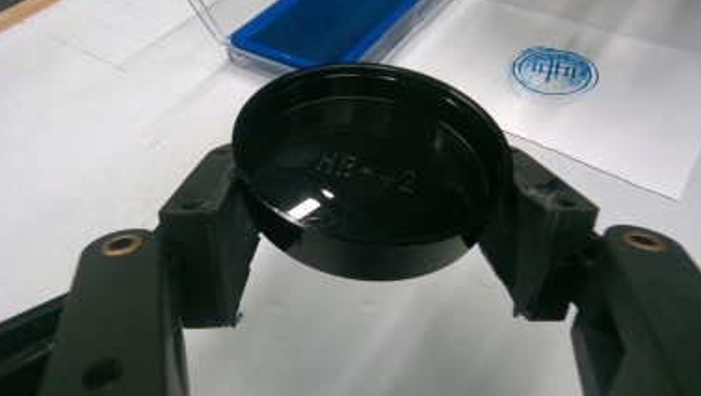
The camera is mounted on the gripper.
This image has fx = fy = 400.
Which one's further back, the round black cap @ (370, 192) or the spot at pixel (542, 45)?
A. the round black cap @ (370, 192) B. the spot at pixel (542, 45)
B. the spot at pixel (542, 45)
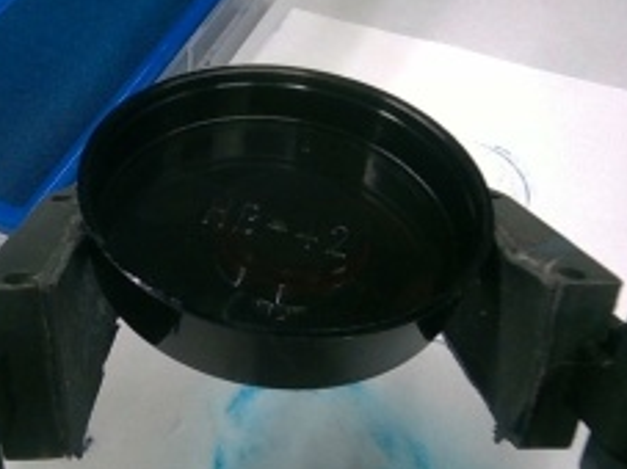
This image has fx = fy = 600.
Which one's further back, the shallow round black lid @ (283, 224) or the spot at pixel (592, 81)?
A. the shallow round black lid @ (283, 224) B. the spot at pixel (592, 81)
B. the spot at pixel (592, 81)
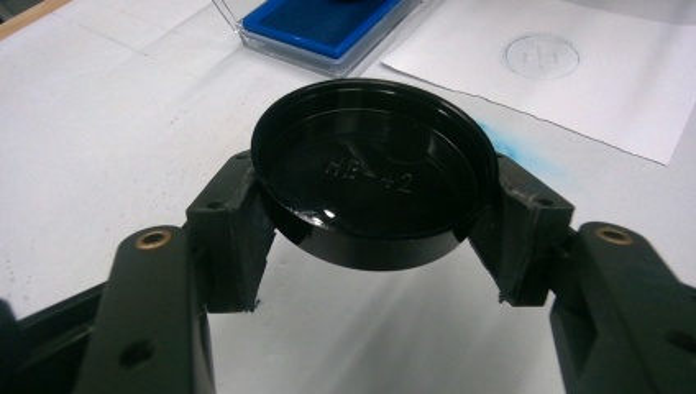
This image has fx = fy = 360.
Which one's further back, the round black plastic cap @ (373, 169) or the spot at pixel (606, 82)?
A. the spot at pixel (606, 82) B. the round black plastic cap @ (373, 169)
A. the spot at pixel (606, 82)
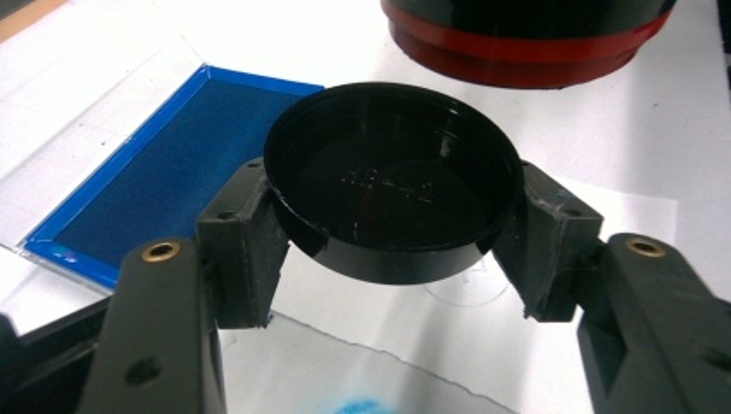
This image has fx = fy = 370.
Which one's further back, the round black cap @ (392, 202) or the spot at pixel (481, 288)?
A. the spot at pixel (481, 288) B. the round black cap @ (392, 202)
A. the spot at pixel (481, 288)
